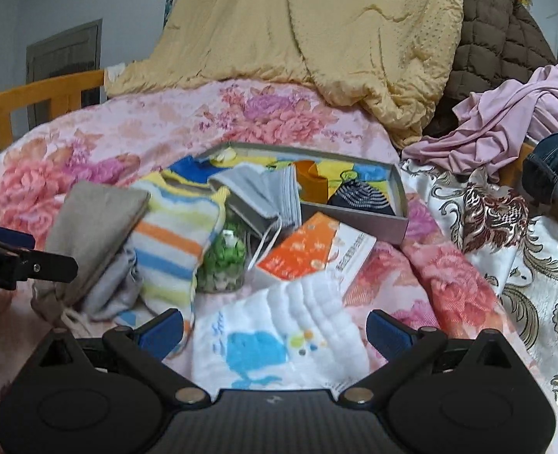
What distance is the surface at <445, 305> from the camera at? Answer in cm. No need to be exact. Estimated at 22 centimeters.
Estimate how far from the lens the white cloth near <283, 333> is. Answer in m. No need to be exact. About 0.20 meters.
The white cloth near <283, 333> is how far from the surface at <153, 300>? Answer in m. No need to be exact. Roughly 0.11 meters.
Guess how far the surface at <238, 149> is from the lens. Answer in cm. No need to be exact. 60 centimeters.
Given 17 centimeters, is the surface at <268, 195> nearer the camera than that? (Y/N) N
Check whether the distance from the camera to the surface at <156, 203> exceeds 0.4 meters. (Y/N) N
